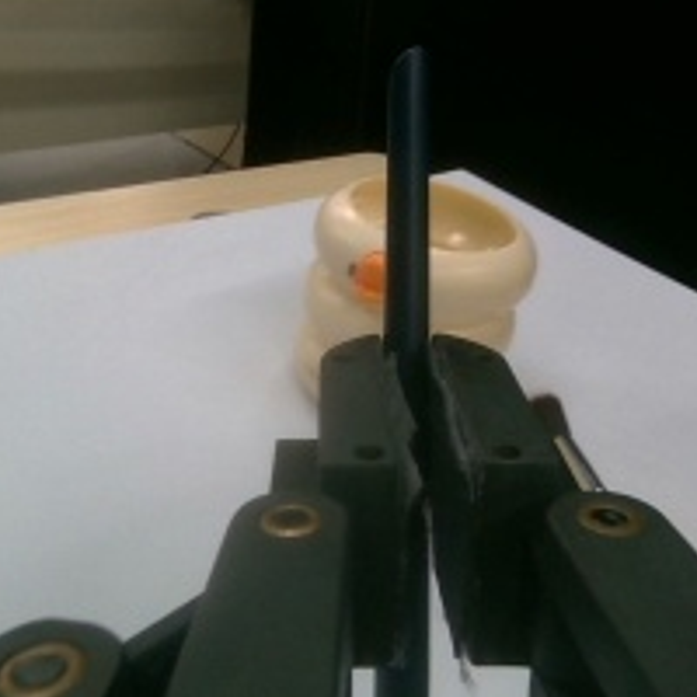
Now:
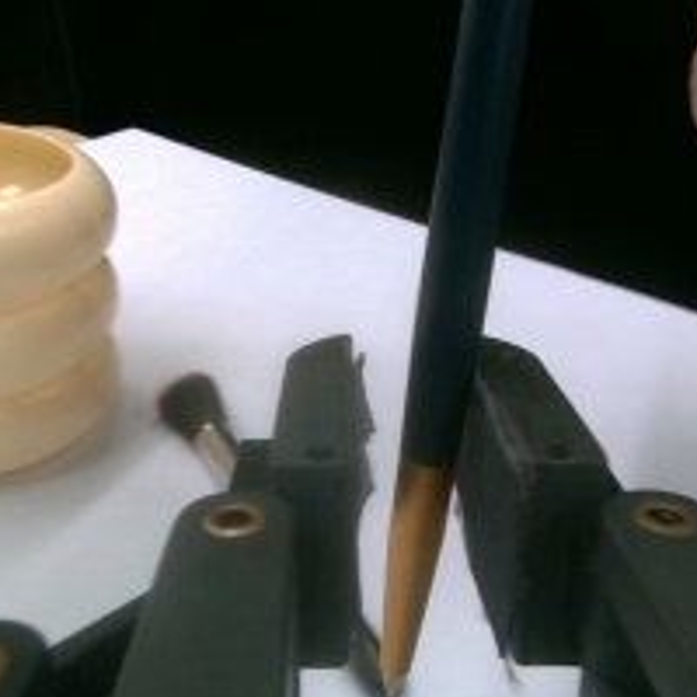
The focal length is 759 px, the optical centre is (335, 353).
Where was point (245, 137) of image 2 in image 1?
[519, 176]
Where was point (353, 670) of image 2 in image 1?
hidden
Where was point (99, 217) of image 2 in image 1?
[530, 271]
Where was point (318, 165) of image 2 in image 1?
[586, 214]
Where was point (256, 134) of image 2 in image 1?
[530, 174]
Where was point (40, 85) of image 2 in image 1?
[338, 98]
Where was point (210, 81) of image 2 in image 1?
[497, 119]
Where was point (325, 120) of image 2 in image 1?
[604, 173]
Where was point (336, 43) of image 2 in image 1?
[632, 104]
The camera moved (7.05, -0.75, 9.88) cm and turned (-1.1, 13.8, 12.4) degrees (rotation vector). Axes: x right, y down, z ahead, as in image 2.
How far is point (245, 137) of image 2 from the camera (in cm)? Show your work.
Same point in image 1: (519, 176)
Lens distortion: small
With the camera's turn undone = (519, 176) rotated by (1.1, -13.8, -12.4) degrees = (292, 149)
Disparity in x = 292 − 245 = 47 px
Pixels from centre = 292 − 335 = -43 px
Depth = (focal length × move right − pixels from centre × move ahead) / disparity = (759 × 7.05 − (-43) × 9.88) / 47 = (5350.95 − (-424.84)) / 47 = 5775.79 / 47 = 122.9 cm
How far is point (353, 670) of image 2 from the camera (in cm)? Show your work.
Same point in image 1: hidden, so can't triangulate
Estimated depth ≈ 21.7 cm
